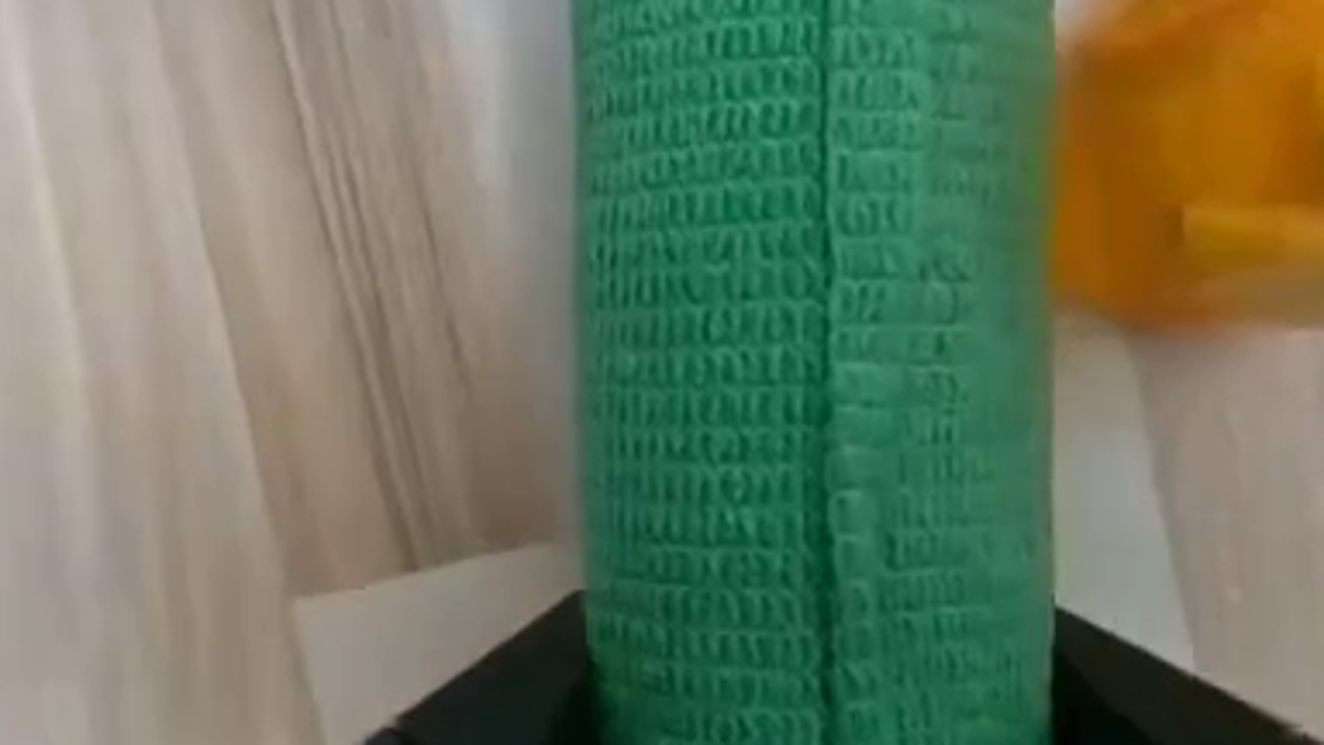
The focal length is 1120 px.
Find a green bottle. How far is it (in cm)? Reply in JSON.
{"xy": [815, 367], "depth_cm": 7.6}
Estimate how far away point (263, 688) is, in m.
0.110
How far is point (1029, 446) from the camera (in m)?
0.083
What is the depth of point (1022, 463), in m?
0.082
